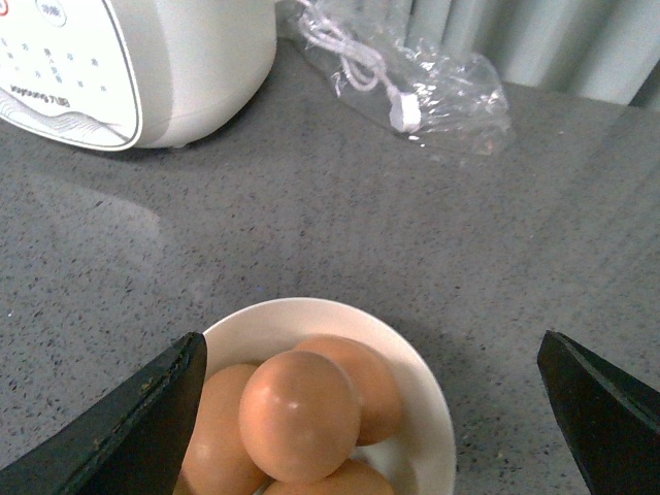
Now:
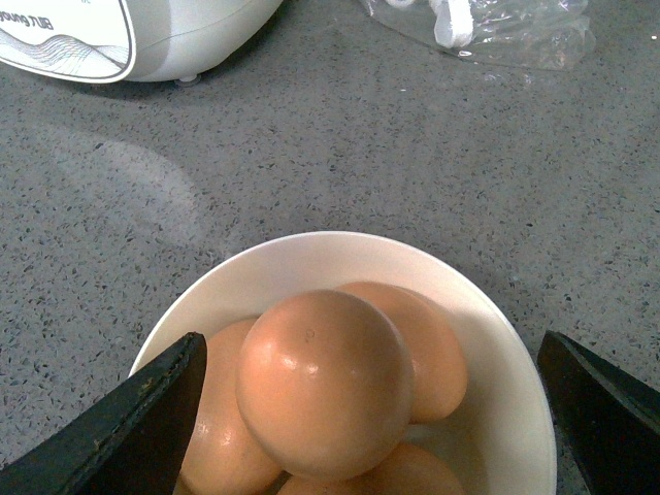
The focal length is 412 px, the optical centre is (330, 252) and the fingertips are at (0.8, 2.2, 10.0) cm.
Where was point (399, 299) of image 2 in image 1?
[352, 351]
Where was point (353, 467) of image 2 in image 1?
[317, 474]
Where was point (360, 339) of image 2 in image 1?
[325, 386]
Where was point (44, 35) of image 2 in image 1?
[60, 110]
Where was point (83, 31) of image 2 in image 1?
[96, 111]
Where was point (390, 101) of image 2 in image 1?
[351, 176]
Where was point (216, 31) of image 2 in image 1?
[209, 112]
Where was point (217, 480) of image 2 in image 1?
[214, 486]
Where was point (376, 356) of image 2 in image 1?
[335, 397]
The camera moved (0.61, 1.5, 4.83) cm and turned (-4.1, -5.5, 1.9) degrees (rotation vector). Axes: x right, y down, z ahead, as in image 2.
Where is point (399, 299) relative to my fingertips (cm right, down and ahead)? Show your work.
Match in image 1: (352, 351)
Lens distortion: small
With the camera's turn undone = (352, 351) rotated by (4.1, 5.5, -1.9) degrees = (394, 320)
Disparity in y = 320 - 299 = 21 px
Pixels from centre = 320 - 252 = 68 px
Depth = (focal length * move down - pixels from centre * move ahead) / disparity = (412 * 1.5 - 68 * 4.83) / 21 = (618 - 328.44) / 21 = 289.56 / 21 = 13.8 cm
Right of the camera = (x - centre x) * depth / focal length = (399 - 330) * 13.8 / 412 = 2.3 cm
Down from the camera = (y - centre y) * depth / focal length = (299 - 252) * 13.8 / 412 = 1.6 cm
From the fingertips = (right, down, depth) - fingertips = (2.3, 1.6, 13.8) - (0.8, 2.2, 10.0) = (1.5, -0.6, 3.8) cm
Between the fingers? no
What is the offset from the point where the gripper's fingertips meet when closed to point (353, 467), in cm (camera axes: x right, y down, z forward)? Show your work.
Match in image 1: (317, 474)
Lens distortion: small
With the camera's turn undone = (317, 474) rotated by (4.1, 5.5, -1.9) degrees = (363, 437)
Disparity in y = 437 - 467 = -30 px
Pixels from centre = 437 - 252 = 185 px
Depth = (focal length * move down - pixels from centre * move ahead) / disparity = (412 * 1.5 - 185 * 4.83) / (-30) = (618 - 893.55) / (-30) = -275.55 / (-30) = 9.2 cm
Right of the camera = (x - centre x) * depth / focal length = (353 - 330) * 9.2 / 412 = 0.5 cm
Down from the camera = (y - centre y) * depth / focal length = (467 - 252) * 9.2 / 412 = 4.8 cm
From the fingertips = (right, down, depth) - fingertips = (0.5, 4.8, 9.2) - (0.8, 2.2, 10.0) = (-0.3, 2.6, -0.8) cm
Between the fingers? no
